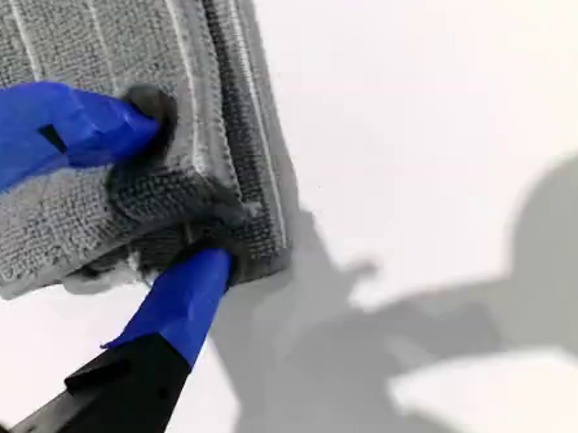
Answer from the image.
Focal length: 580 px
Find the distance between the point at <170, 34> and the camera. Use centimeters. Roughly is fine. 14 cm, roughly.
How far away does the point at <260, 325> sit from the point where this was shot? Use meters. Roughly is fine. I'd say 0.18 m.
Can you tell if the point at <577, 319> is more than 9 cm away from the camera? Yes.
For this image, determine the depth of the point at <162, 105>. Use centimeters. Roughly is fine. About 14 cm.
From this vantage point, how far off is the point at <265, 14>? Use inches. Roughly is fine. Roughly 6 in.
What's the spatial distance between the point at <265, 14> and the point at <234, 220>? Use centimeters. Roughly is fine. It comes to 5 cm.
